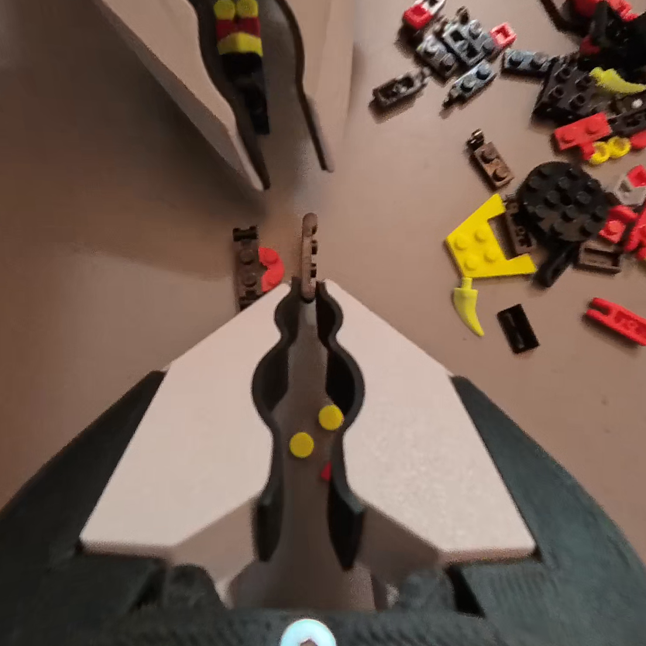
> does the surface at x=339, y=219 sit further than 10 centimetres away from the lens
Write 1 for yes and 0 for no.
1
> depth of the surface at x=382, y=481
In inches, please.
2.9 inches
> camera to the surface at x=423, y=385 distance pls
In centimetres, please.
9.2 centimetres
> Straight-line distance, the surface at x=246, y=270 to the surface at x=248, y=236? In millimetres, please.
12 millimetres
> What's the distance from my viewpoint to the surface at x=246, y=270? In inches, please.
6.4 inches
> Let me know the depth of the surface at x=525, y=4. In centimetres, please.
18.6 centimetres
